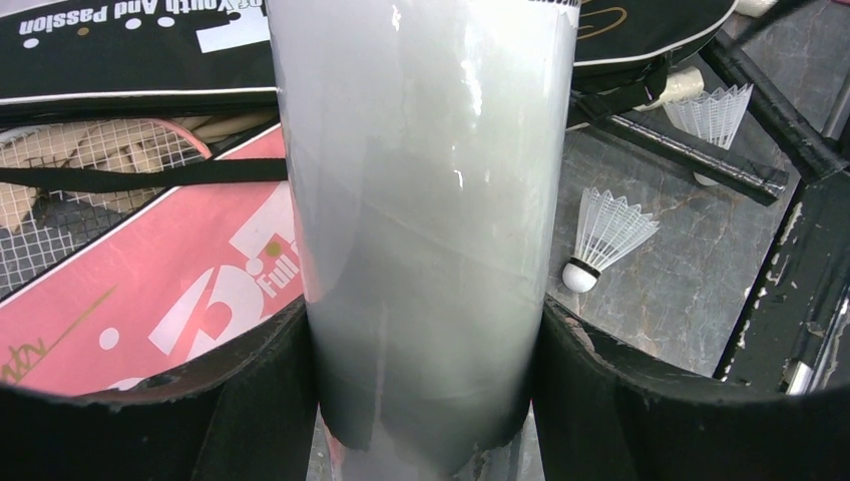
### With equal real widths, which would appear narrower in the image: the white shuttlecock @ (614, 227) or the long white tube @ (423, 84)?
the white shuttlecock

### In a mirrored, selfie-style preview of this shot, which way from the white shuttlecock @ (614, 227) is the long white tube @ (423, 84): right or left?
right

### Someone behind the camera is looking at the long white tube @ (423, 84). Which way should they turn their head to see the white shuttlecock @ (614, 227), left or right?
right

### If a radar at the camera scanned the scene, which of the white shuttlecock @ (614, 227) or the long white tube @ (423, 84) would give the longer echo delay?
the white shuttlecock

